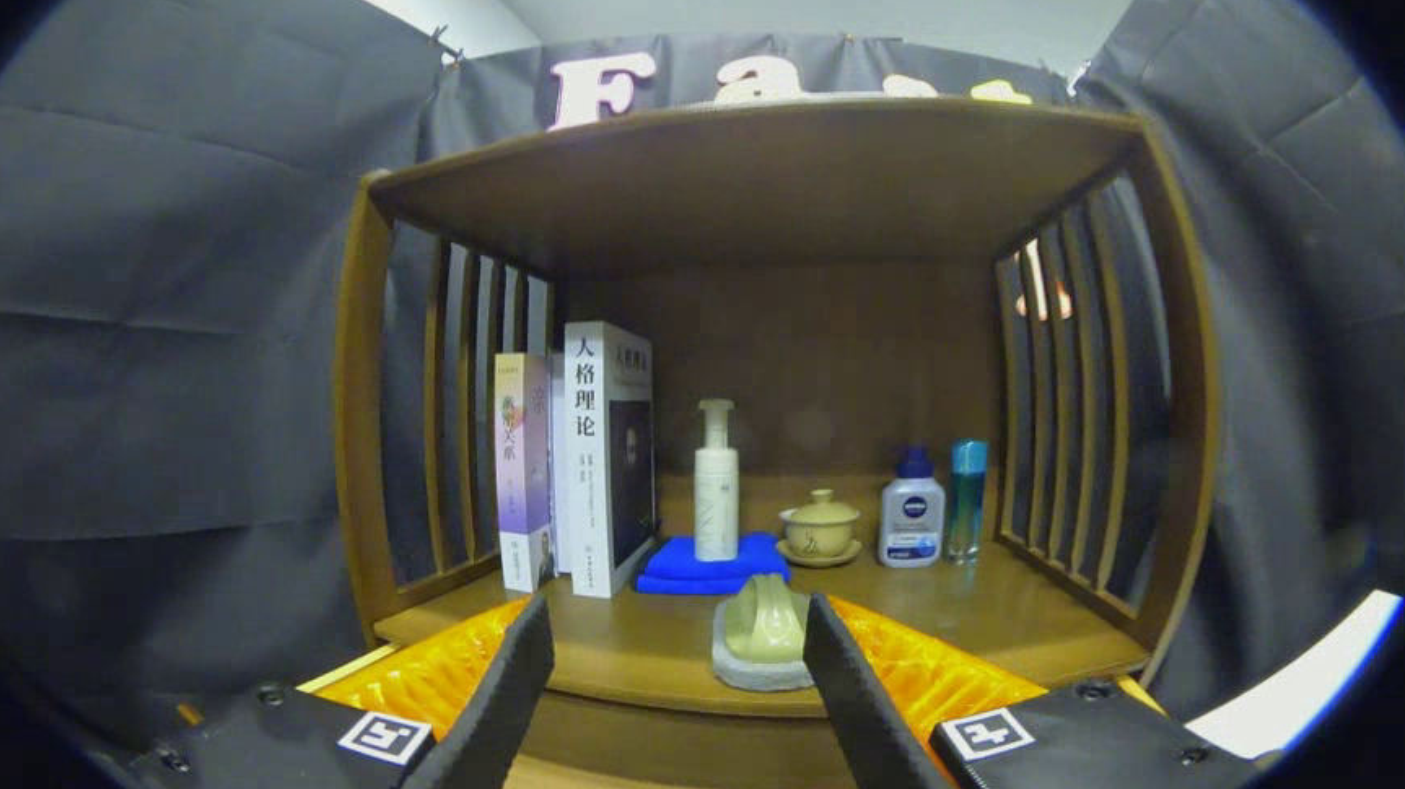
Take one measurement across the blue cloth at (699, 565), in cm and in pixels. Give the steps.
Actual size ≈ 12.7 cm
Edges: (641, 569), (784, 560)
Apparent size = sqrt((784 - 641)^2 + (569 - 560)^2) = 143 px
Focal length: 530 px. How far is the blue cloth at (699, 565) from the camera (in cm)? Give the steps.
Depth = focal length * actual size / apparent size = 530 * 12.7 / 143 = 47.1 cm
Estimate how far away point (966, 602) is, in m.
0.36
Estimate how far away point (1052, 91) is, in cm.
102.3
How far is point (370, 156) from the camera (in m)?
0.91
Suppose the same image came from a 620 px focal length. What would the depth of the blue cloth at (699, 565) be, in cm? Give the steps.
Depth = focal length * actual size / apparent size = 620 * 12.7 / 143 = 55.1 cm
